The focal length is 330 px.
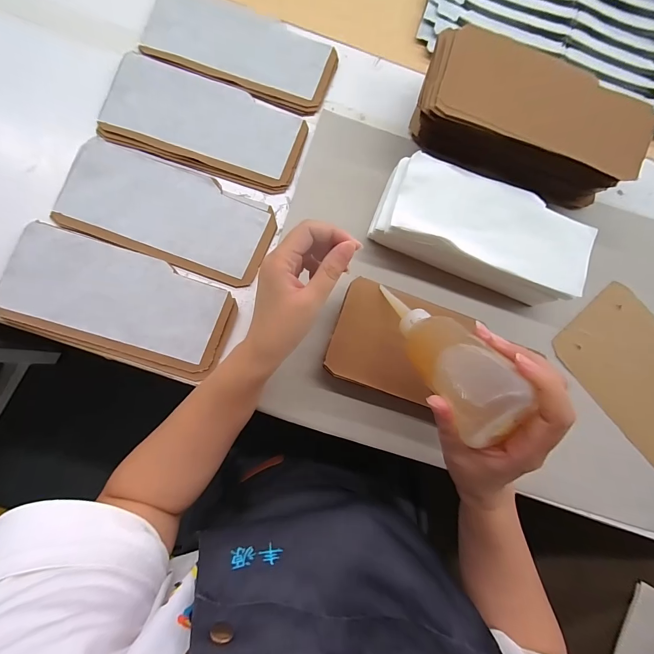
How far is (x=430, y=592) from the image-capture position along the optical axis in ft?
0.954

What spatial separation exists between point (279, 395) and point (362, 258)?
186 millimetres

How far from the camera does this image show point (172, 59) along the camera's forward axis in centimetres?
38.8

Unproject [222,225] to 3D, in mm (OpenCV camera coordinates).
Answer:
(-120, -116, 375)

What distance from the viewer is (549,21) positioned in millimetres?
438

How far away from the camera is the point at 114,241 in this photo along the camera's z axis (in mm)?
353

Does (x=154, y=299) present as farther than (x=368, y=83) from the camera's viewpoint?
No

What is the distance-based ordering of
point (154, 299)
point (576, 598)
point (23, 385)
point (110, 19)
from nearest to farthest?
1. point (154, 299)
2. point (110, 19)
3. point (576, 598)
4. point (23, 385)

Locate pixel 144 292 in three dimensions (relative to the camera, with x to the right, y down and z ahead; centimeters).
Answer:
(-19.6, -3.7, 35.3)

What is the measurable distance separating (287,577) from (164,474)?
0.144 meters

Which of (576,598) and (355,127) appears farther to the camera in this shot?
(576,598)

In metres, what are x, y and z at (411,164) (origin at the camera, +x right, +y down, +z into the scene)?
(0.088, -0.171, 0.346)

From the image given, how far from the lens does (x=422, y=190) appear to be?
33.6 centimetres

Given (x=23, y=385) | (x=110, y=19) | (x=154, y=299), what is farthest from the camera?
(x=23, y=385)

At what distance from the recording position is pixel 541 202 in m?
0.353

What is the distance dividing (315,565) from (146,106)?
49.6cm

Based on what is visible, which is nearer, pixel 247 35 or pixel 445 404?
pixel 445 404

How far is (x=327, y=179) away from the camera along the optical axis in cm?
39.5

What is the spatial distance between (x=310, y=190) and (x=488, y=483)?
346 mm

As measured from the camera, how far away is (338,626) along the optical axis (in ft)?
0.782

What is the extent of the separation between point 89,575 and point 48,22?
585 millimetres

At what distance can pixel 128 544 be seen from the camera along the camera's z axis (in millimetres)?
261

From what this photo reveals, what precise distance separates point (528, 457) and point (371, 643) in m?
0.167
